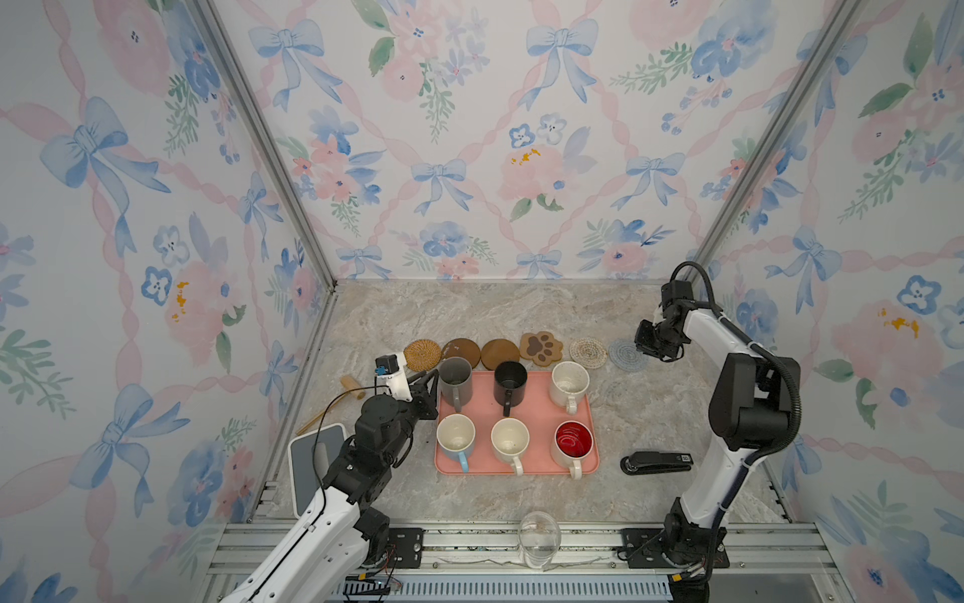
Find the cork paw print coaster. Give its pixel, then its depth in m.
(542, 348), 1.062 m
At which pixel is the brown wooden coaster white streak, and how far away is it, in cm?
(463, 348), 105.8 cm
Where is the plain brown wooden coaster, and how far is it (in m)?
(494, 352), 1.050 m
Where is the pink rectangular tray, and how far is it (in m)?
(538, 412), 0.944 m
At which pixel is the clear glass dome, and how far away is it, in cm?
(540, 535), 77.4 cm
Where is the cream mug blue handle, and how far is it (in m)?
(456, 433), 0.874 m
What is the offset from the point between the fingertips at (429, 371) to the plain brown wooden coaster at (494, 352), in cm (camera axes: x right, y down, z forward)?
13.9, -1.6, 26.9
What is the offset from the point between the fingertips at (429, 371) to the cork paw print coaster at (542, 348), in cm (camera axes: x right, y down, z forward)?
27.6, -2.6, 28.1
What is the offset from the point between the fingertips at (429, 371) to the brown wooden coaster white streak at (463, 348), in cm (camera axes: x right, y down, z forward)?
5.3, -2.7, 27.8
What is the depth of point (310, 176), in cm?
98.4
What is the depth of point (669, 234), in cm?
112.6
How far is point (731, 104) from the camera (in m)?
0.85
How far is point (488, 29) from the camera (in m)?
0.75
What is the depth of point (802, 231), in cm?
82.4
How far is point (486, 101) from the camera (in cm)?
85.4
